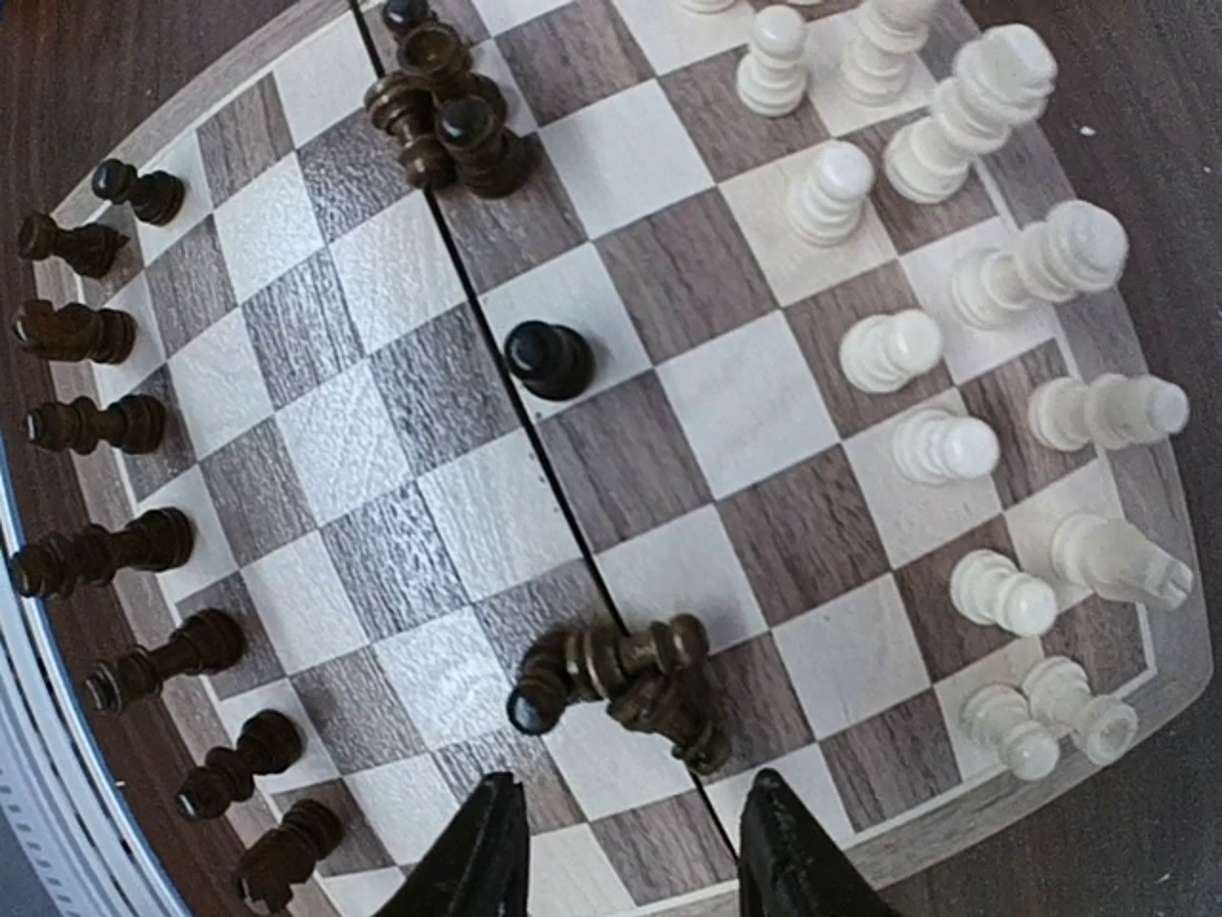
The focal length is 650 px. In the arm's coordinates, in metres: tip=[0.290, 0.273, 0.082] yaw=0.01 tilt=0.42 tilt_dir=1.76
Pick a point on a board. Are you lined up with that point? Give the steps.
Board: at (401, 514)
Spot straight below the gripper: (642, 727)
Error right in the picture ≈ -0.055 m
Error up in the picture ≈ 0.042 m
Picture right, in the arm's axes = (cos(yaw), sin(yaw)) = (cos(0.01), sin(0.01)) = (1.000, 0.010)
Picture up, in the arm's axes = (-sin(yaw), cos(yaw)) = (-0.010, 1.000)
Move = error right * picture right + error up * picture up = -0.055 * (1.000, 0.010) + 0.042 * (-0.010, 1.000) = (-0.055, 0.041) m
New position = tip + move = (0.290, 0.273) + (-0.055, 0.041) = (0.235, 0.314) m
Distance to move = sqrt((-0.055)^2 + 0.041^2) = 0.069 m
Lined up (within 0.02 m)? 0.069 >= 0.02, so no
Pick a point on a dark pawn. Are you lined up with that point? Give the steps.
Dark pawn: at (270, 744)
Spot straight below the gripper: (642, 727)
Error right in the picture ≈ -0.096 m
Error up in the picture ≈ -0.018 m
Picture right, in the arm's axes = (cos(yaw), sin(yaw)) = (cos(0.01), sin(0.01)) = (1.000, 0.010)
Picture up, in the arm's axes = (-sin(yaw), cos(yaw)) = (-0.010, 1.000)
Move = error right * picture right + error up * picture up = -0.096 * (1.000, 0.010) + (-0.018) * (-0.010, 1.000) = (-0.096, -0.019) m
New position = tip + move = (0.290, 0.273) + (-0.096, -0.019) = (0.194, 0.254) m
Distance to move = sqrt((-0.096)^2 + (-0.019)^2) = 0.098 m
Lined up (within 0.02 m)? 0.098 >= 0.02, so no
